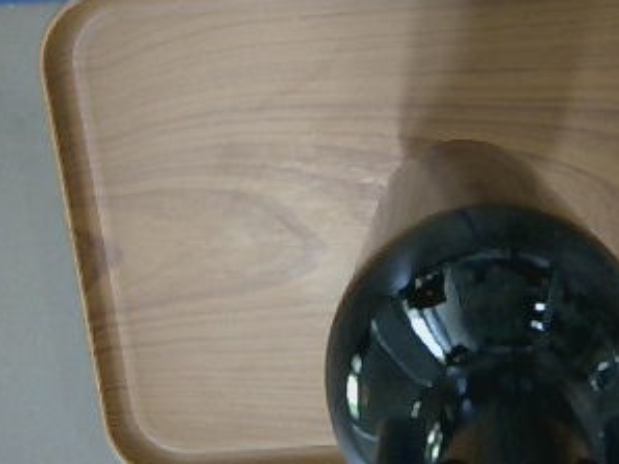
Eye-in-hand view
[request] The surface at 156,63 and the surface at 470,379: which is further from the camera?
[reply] surface at 156,63
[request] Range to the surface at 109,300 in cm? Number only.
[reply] 44.4
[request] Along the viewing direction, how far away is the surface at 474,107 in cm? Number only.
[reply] 39.2
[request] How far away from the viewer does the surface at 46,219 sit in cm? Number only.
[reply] 43.8
